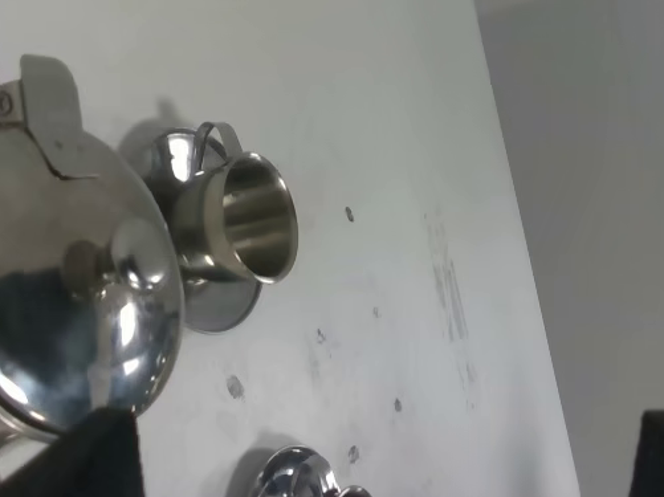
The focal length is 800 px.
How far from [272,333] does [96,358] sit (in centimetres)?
23.1

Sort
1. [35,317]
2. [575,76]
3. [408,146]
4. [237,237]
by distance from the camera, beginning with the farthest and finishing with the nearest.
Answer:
[575,76]
[408,146]
[237,237]
[35,317]

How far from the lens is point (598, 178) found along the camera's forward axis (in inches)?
46.15

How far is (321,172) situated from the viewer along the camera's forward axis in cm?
47.9

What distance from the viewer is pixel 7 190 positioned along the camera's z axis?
0.167 metres

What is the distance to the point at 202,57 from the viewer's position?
1.295 feet

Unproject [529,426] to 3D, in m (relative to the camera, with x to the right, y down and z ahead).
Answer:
(0.179, 0.161, 0.731)

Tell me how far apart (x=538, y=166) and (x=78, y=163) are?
1.085 m

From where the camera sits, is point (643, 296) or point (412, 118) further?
point (643, 296)

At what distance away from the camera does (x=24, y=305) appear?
0.166 m

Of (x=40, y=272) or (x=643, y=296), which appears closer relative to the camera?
(x=40, y=272)

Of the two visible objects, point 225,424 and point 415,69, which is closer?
point 225,424

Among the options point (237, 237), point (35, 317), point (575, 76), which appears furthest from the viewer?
point (575, 76)

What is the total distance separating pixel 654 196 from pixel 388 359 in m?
0.779

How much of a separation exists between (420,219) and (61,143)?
438 millimetres

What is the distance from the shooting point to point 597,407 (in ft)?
4.160

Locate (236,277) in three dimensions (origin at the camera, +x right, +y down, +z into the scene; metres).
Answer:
(-0.040, 0.012, 0.336)

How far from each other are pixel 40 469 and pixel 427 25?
2.078 feet

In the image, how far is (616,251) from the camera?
1.193 metres

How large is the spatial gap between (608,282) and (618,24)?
37.9 centimetres

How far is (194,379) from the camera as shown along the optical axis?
1.148 feet

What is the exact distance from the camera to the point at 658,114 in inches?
43.84

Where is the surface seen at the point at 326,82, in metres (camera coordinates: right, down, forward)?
(-0.003, -0.104, 0.505)
